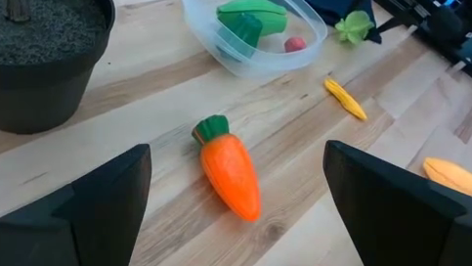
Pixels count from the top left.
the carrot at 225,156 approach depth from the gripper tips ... 13.1 centimetres
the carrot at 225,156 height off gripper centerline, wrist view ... 7.6 centimetres down
